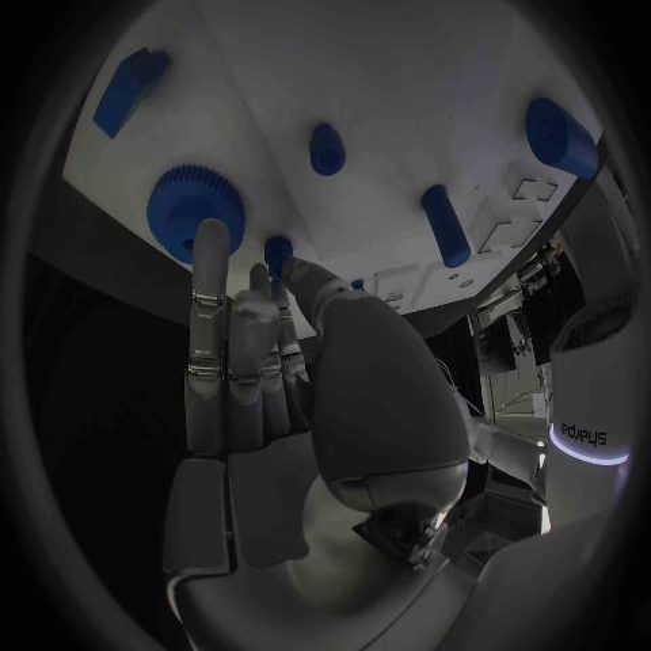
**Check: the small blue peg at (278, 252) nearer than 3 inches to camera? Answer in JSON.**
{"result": false}

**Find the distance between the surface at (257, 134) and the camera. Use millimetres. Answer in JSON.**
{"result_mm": 63}

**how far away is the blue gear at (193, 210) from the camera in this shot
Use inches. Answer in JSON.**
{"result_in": 2.9}

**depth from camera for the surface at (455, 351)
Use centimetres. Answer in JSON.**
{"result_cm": 119.9}

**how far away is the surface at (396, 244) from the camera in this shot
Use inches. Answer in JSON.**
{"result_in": 5.9}

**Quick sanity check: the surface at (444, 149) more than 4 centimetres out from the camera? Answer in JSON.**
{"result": true}

